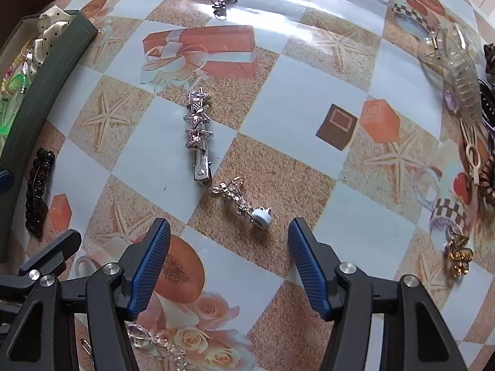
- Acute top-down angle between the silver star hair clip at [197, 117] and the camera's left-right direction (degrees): 83
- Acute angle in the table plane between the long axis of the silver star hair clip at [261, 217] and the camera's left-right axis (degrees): 39
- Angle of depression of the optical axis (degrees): 82
